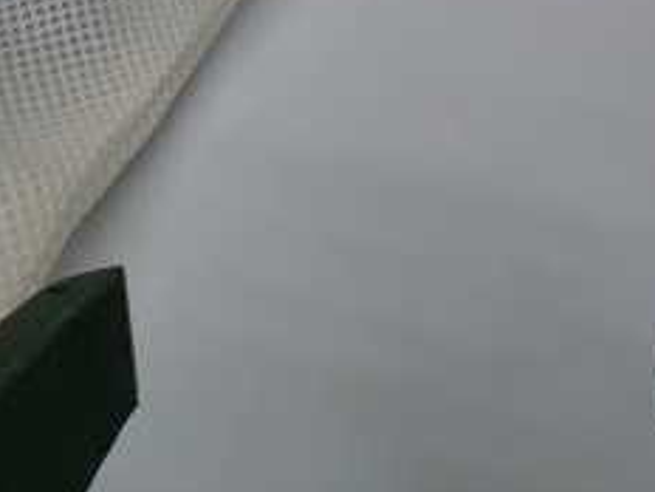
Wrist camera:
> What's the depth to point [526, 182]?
It's 193 millimetres away.
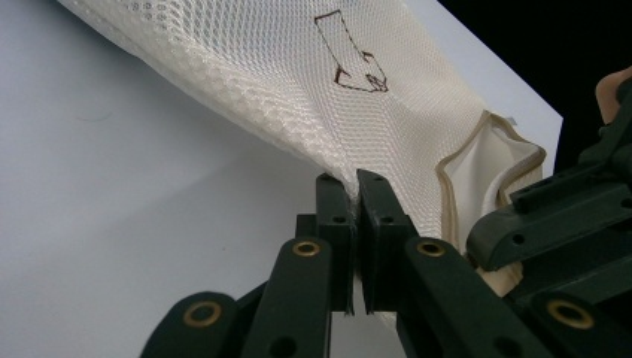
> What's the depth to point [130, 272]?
It's 109 millimetres away.
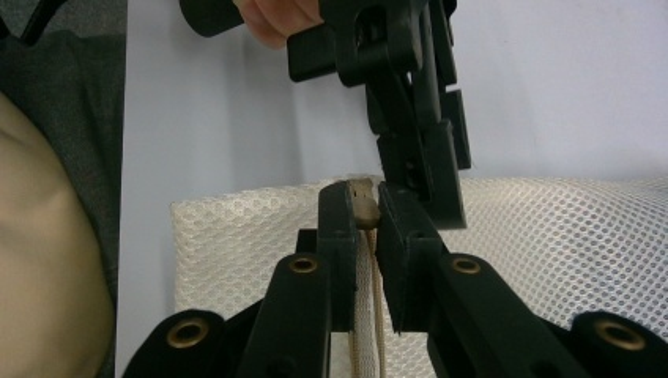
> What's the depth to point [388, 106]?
It's 114 millimetres away.
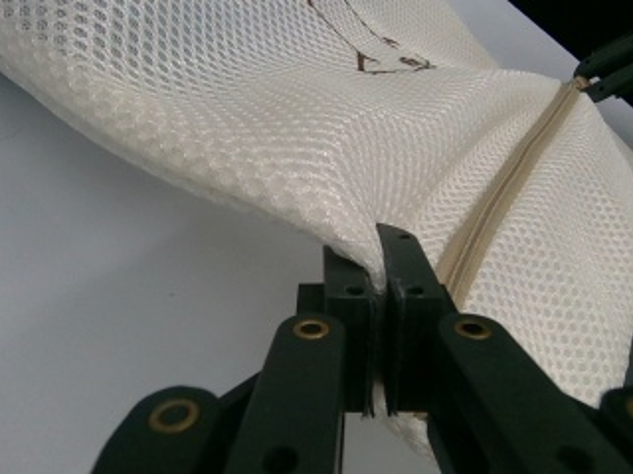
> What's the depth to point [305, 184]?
It's 89 millimetres away.
